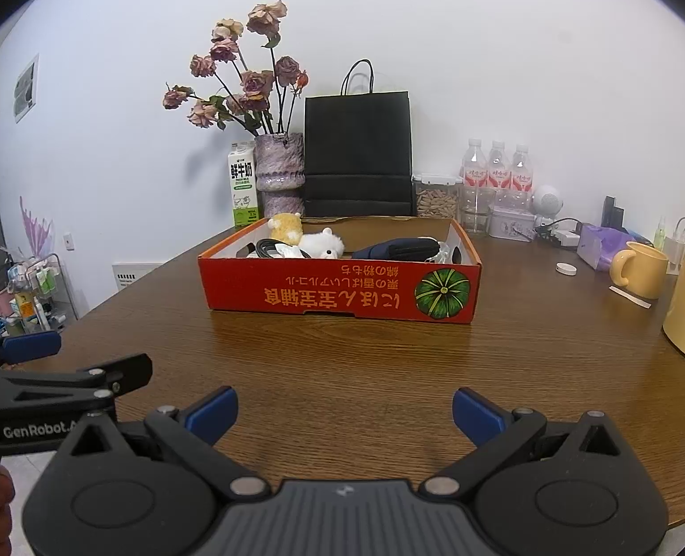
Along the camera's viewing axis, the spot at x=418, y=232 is 21.4 in out.
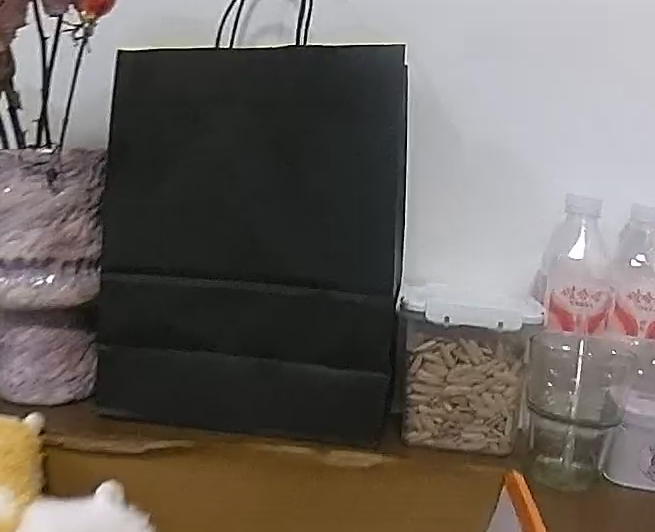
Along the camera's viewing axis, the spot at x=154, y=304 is 24.6 in out.
